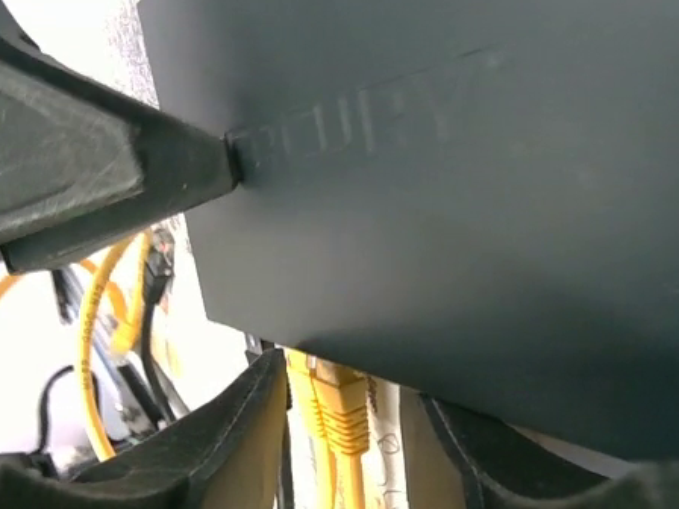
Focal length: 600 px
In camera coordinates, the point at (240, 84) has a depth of 13.9 cm.
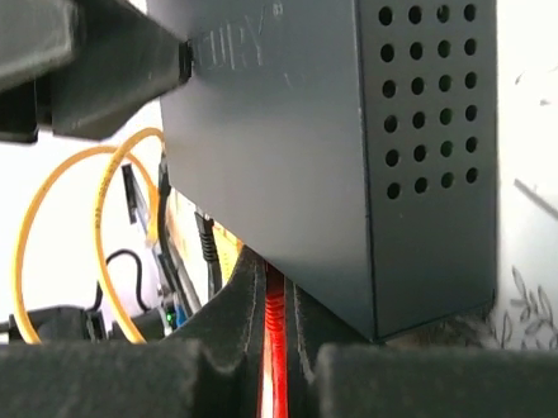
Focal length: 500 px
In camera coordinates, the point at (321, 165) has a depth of 8.4 cm.
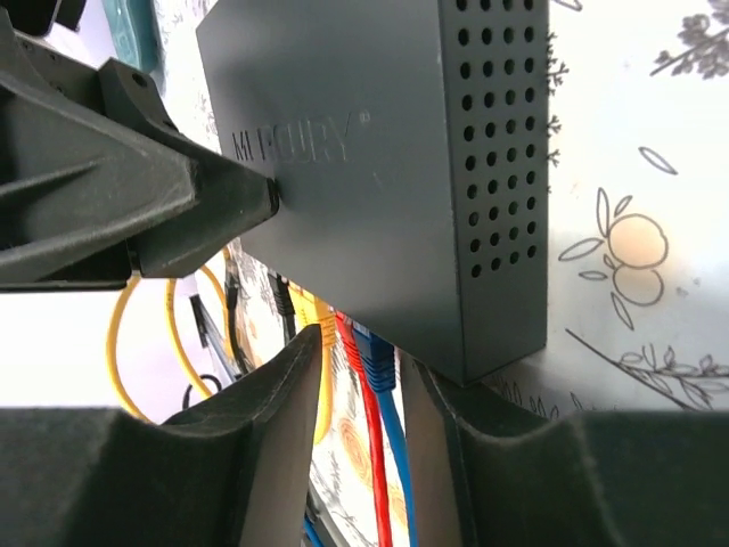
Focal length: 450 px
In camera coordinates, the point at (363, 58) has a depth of 9.1 cm.
